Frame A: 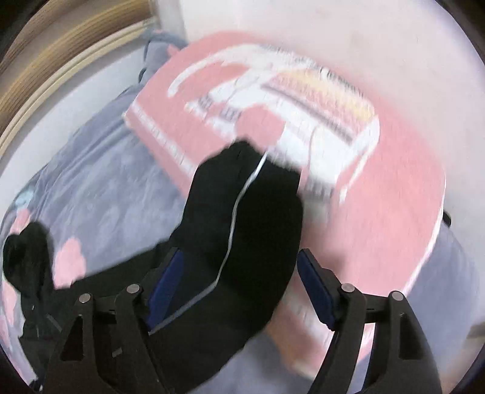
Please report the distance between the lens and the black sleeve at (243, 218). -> 23.1 centimeters
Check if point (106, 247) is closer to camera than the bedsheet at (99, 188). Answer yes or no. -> Yes
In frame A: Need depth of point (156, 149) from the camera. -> 32.4 centimeters
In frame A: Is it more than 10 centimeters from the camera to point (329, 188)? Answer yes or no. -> Yes
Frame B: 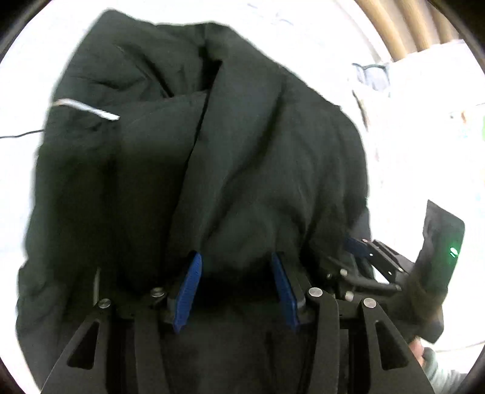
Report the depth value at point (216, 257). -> 12.1 centimeters
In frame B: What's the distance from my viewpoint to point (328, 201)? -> 16.0 centimeters
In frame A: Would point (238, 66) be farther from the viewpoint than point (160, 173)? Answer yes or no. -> No
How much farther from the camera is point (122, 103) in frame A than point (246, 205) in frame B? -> 35.1 centimeters
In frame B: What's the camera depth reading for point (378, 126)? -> 51.9 centimeters
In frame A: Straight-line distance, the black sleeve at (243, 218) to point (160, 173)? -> 24.7 centimeters
